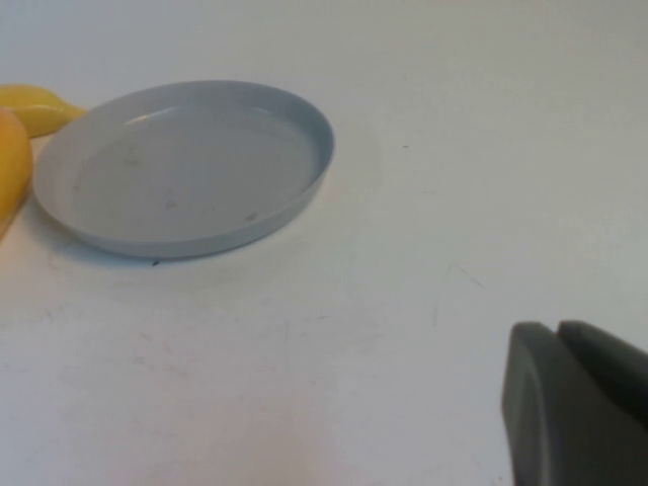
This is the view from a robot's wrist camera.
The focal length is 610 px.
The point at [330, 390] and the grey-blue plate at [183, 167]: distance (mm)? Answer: about 207mm
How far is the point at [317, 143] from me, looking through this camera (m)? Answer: about 0.430m
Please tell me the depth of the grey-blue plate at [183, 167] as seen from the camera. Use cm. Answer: about 41.9cm
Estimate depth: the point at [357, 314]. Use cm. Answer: about 31.9cm
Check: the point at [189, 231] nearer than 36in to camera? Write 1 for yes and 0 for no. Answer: 1
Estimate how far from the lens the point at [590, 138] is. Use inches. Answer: about 17.5in
